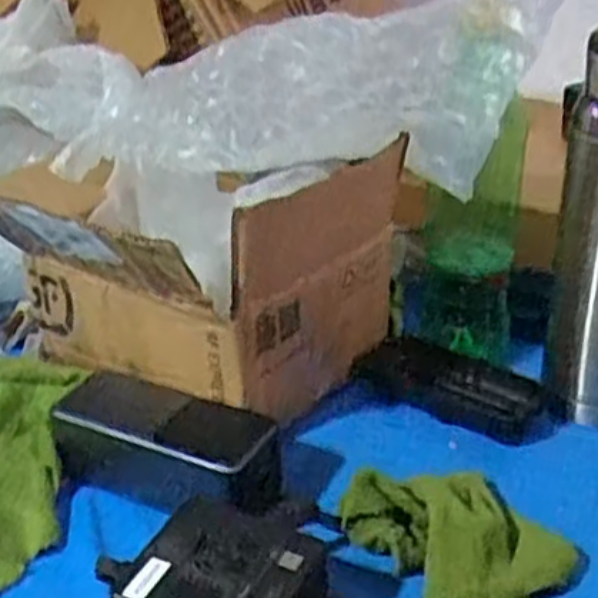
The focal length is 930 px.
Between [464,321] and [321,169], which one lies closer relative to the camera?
[321,169]

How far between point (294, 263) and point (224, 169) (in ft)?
0.25

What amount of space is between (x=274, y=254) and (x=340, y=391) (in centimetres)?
13.5

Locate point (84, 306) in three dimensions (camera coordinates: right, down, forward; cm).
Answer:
(-13.8, 0.5, 59.4)

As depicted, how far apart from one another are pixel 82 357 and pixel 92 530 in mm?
153

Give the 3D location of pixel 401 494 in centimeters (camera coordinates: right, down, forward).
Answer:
(5.5, 10.4, 49.8)

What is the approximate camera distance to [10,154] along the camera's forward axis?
2.542ft

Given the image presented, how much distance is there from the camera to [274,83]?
1.900 feet

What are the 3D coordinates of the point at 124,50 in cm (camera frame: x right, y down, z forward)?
(-14.7, -20.9, 77.9)

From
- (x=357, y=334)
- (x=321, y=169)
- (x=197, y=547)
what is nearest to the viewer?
(x=197, y=547)

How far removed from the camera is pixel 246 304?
518 millimetres

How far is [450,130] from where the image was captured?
535 millimetres

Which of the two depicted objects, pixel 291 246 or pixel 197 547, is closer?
pixel 197 547

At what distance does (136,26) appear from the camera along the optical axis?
2.478ft

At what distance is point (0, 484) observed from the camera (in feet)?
1.72

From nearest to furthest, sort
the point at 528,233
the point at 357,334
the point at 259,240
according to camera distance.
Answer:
the point at 259,240 < the point at 357,334 < the point at 528,233

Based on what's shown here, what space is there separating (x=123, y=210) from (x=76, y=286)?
10.2cm

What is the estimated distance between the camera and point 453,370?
61.9 cm

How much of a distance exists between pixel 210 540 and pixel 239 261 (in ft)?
0.48

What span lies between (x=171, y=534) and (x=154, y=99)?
328mm

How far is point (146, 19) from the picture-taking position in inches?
29.06

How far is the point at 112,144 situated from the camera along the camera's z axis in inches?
24.57

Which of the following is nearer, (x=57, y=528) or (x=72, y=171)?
(x=57, y=528)
